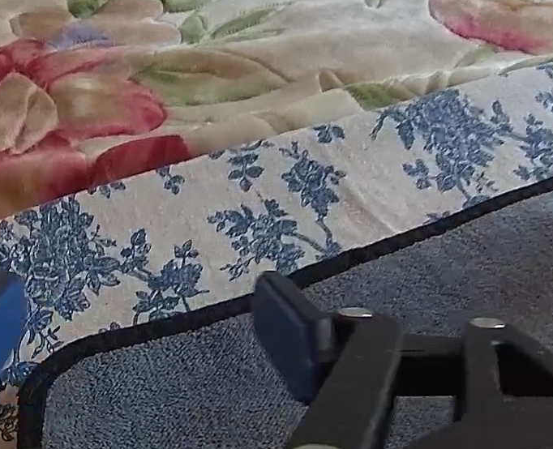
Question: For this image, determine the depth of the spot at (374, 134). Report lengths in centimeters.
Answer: About 32.7 cm

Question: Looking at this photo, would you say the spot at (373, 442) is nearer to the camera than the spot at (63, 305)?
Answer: Yes

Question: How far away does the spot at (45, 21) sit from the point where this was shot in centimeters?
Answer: About 51.9 cm

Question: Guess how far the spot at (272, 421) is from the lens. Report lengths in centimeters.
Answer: About 19.4 cm

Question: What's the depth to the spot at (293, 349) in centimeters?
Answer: About 11.3 cm

